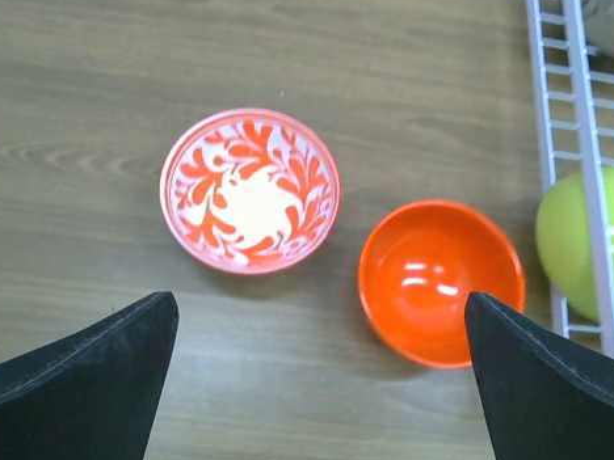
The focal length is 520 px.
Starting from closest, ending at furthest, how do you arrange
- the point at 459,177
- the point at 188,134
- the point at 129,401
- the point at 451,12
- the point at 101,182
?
the point at 129,401, the point at 188,134, the point at 101,182, the point at 459,177, the point at 451,12

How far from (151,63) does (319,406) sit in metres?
0.297

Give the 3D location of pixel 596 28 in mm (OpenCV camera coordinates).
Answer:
(236, -165, 403)

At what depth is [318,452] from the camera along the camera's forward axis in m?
0.336

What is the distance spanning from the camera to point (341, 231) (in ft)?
1.281

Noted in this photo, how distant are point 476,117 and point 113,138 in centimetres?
29.7

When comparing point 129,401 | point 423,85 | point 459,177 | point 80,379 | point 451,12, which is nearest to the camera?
point 80,379

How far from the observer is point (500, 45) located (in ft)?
1.529

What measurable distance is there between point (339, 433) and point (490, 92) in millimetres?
313

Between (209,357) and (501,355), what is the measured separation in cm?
26.7

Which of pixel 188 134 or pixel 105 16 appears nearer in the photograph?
pixel 188 134

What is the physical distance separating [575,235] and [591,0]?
216 millimetres

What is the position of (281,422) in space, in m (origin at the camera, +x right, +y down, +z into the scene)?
(-0.017, 0.129, 0.341)

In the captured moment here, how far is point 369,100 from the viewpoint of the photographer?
17.01 inches

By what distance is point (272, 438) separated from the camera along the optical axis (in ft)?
1.107

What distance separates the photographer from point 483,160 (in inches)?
16.66

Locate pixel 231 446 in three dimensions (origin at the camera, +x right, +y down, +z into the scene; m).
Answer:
(-0.049, 0.141, 0.334)

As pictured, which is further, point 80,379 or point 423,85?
point 423,85

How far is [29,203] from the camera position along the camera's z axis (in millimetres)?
376

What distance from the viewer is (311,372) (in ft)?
1.160

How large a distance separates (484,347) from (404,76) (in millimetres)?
357

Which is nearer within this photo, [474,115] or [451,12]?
[474,115]

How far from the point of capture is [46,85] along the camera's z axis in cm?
40.8
